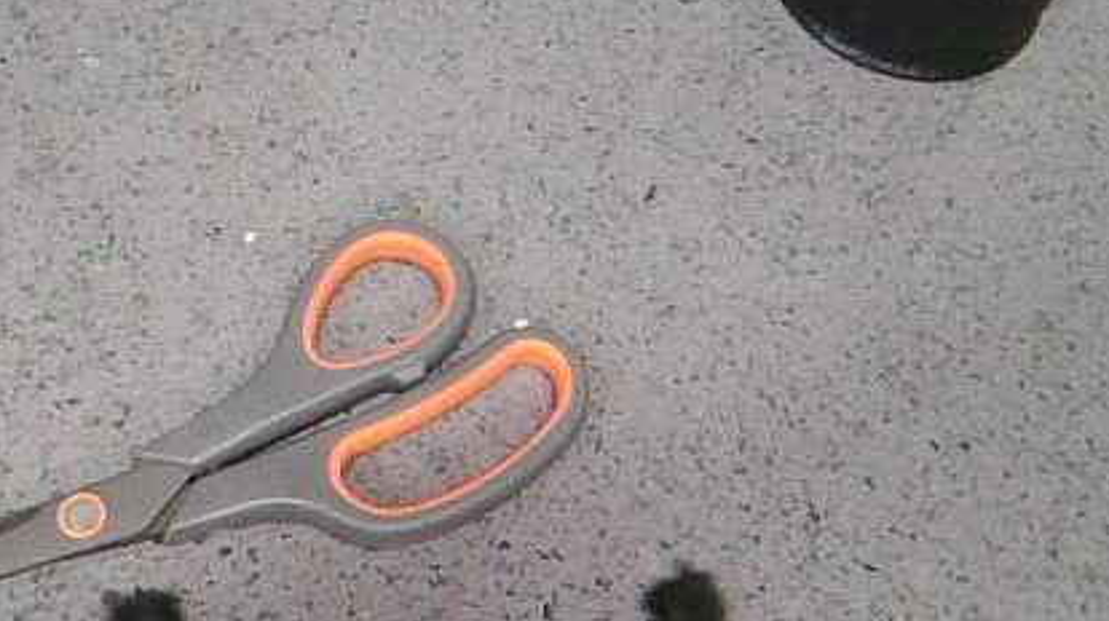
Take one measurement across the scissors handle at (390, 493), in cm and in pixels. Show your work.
Actual size ≈ 3.3 cm
Endpoints: (353, 415), (414, 543)
Size in the image = sqrt((414 - 353)^2 + (543 - 415)^2) = 142 px
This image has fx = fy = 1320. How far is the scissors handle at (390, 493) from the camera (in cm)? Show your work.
Depth = focal length * actual size / size in the image = 1320 * 3.3 / 142 = 30.7 cm
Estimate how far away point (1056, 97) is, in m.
0.382
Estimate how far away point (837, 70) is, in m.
0.379
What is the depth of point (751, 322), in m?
0.340
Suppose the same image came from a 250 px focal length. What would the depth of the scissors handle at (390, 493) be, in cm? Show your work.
Depth = focal length * actual size / size in the image = 250 * 3.3 / 142 = 5.8 cm
